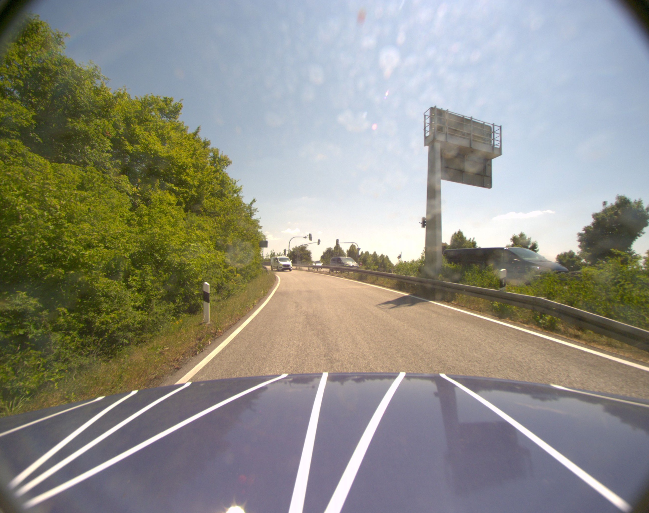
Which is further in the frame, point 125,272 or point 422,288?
point 422,288

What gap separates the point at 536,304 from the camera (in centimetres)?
598

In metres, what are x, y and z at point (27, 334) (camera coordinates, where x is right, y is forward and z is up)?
(-3.84, 2.94, -0.97)

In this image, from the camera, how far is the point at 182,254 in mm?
6274

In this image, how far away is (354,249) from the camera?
74.4m

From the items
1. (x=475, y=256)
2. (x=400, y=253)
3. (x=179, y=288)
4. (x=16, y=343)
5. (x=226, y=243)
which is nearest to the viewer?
(x=16, y=343)

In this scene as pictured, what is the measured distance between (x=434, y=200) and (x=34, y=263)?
1172 centimetres

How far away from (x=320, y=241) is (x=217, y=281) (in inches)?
1920

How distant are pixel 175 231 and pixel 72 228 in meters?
3.33

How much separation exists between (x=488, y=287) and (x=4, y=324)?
10167 mm

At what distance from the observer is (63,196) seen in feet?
14.8

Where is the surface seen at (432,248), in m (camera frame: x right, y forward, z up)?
(4.81, 10.24, 0.49)

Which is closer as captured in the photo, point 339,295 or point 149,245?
point 149,245

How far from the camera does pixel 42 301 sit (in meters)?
3.43

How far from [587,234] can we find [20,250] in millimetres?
36552

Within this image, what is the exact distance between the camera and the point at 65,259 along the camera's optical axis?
347cm

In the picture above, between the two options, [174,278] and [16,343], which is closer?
[16,343]

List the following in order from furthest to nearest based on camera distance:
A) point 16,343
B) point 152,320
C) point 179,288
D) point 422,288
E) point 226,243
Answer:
point 226,243 → point 422,288 → point 179,288 → point 152,320 → point 16,343

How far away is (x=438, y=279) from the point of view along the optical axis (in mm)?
9899

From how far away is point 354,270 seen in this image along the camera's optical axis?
17.1 metres

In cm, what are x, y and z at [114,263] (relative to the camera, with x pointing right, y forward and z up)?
(-370, 398, -8)

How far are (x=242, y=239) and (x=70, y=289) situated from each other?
7.75 m

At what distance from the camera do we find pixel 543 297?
599 cm
